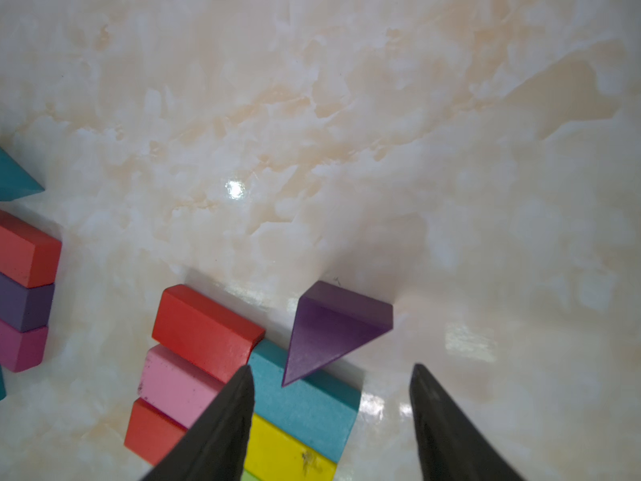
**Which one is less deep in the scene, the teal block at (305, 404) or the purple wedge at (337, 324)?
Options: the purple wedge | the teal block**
the purple wedge

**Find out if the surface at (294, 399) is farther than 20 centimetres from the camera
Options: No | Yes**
No

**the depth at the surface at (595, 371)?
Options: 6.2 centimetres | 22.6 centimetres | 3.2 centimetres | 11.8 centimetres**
11.8 centimetres

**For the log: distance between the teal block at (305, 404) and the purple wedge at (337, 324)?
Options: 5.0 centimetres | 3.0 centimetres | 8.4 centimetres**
5.0 centimetres

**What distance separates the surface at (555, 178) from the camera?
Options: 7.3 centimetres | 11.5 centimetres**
11.5 centimetres

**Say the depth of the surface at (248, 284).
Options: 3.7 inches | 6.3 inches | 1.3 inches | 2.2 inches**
6.3 inches

